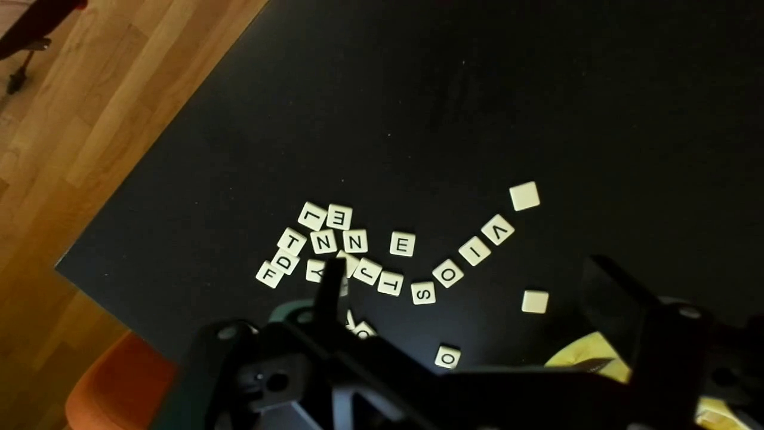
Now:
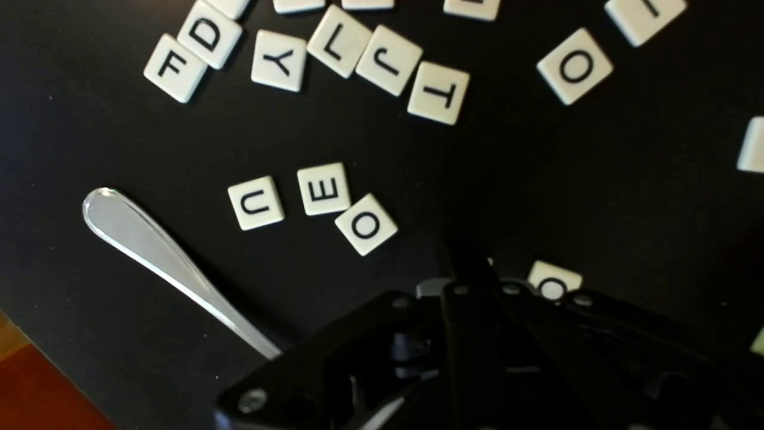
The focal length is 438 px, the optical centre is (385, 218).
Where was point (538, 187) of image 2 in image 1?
[438, 318]
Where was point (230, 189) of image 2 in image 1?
hidden
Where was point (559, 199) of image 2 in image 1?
[447, 323]
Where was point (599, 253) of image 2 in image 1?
[467, 343]
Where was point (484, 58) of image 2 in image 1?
[409, 270]
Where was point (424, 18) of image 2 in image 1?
[381, 255]
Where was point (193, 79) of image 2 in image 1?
[278, 279]
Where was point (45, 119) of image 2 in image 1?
[207, 295]
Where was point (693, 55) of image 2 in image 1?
[497, 269]
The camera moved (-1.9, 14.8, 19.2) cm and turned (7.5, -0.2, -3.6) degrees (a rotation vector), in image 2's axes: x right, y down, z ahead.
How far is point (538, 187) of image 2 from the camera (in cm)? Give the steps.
In image 1: (438, 318)
Lens distortion: small
Corrected for the turn = (438, 318) rotated by (-7.5, 0.2, 3.6) degrees = (433, 384)
Parallax in y = 384 − 187 = 197 px
Pixels from centre = 384 − 218 = 166 px
Depth = (focal length × move down − pixels from centre × move ahead) / parallax = (438 × 14.8 − 166 × 19.2) / 197 = (6482.4 − 3187.2) / 197 = 3295.2 / 197 = 16.7 cm
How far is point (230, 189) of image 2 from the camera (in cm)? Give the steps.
In image 1: hidden, so can't triangulate
Depth by eye ≈ 17.8 cm
